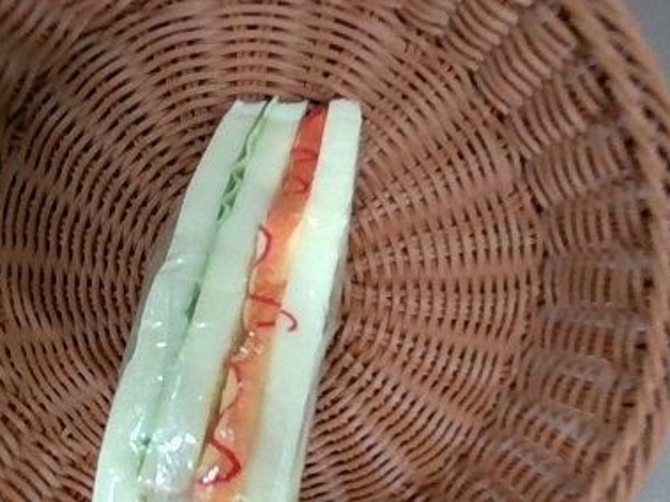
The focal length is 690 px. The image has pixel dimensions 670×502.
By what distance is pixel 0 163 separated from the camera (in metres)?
0.260

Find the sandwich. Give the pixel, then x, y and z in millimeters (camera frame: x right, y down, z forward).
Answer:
(232, 342), at (-28, 25, 182)

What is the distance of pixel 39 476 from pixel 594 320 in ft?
0.736

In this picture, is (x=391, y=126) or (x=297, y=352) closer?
(x=297, y=352)

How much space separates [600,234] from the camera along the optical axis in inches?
9.38

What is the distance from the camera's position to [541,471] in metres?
0.246

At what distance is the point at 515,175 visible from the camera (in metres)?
0.258

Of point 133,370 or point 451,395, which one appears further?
point 451,395

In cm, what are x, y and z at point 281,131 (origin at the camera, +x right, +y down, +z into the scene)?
(-1.8, -3.9, 22.8)

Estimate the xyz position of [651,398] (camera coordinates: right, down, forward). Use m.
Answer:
(0.101, 0.047, 0.222)

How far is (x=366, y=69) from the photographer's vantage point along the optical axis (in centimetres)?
25.2

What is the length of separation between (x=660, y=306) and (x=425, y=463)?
0.359 feet

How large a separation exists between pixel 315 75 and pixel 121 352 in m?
0.132

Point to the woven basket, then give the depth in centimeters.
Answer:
(515, 147), 25.7 centimeters

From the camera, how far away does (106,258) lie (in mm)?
266

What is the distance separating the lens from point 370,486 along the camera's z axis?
27.5cm

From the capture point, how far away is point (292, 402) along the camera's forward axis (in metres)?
0.175

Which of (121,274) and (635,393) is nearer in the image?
(635,393)

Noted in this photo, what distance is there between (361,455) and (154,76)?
0.543 feet
